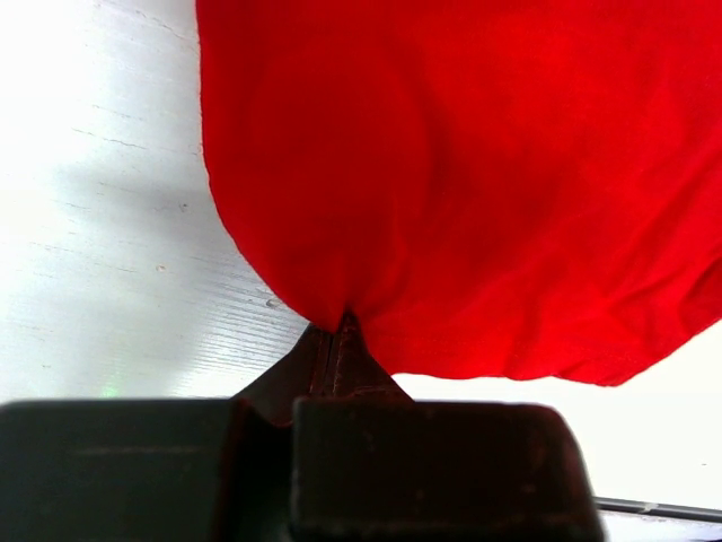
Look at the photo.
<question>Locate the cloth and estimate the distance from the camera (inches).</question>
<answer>(474, 181), 4.2 inches</answer>
